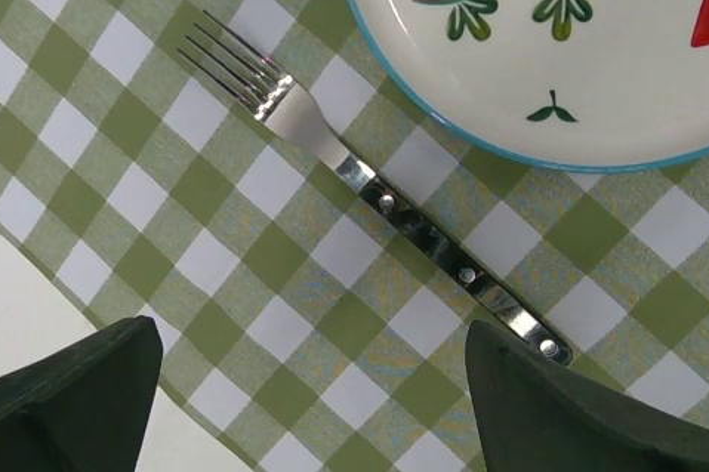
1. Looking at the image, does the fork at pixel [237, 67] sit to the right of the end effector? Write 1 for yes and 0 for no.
0
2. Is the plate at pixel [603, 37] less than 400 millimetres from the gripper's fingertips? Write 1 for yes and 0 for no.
1
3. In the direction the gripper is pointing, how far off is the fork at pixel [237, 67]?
Roughly 15.1 centimetres ahead of the tips.
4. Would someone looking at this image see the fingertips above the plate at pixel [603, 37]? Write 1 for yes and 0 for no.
0.
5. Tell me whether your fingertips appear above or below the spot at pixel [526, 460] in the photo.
The fingertips appear above the spot at pixel [526, 460] in the photo.
